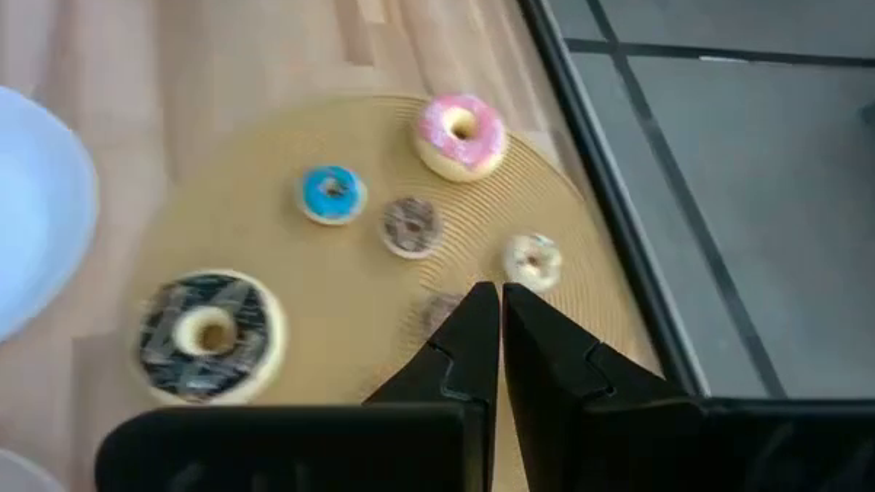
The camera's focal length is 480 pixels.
**Question:** Would turning the camera to the left make the big chocolate donut seen at (204, 334) drift toward the edge of the frame?
**Answer:** no

**Question:** Printed on a clear overhead transparency and flipped over, which side of the big chocolate donut seen at (204, 334) would the small tan donut seen at (535, 261) show up on, left or right?
**Answer:** left

**Question:** Counting objects from the left edge of the photo, would the small tan donut seen at (535, 261) be counted before the small blue donut seen at (331, 194)?
**Answer:** no

**Question:** Suppose the right side of the image were blacked out. Would the part of the white plate seen at (29, 207) be hidden?
**Answer:** no

